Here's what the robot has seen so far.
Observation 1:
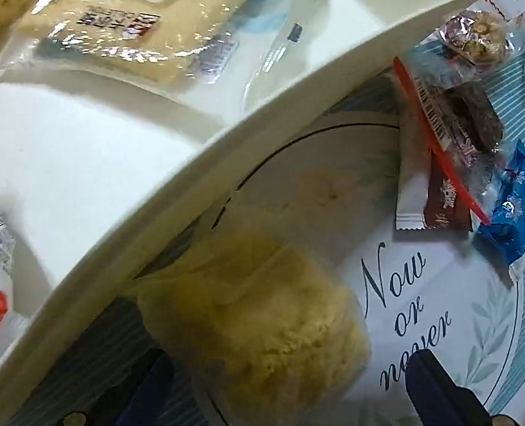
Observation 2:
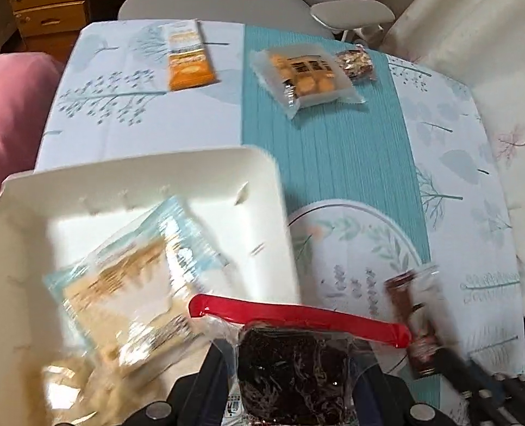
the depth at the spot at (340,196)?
About 0.367 m.

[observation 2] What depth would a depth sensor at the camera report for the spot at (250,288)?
0.305 m or so.

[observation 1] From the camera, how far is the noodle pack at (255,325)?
It's 0.098 m away.

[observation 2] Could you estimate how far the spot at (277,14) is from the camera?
The camera is 0.725 m from the spot at (277,14).

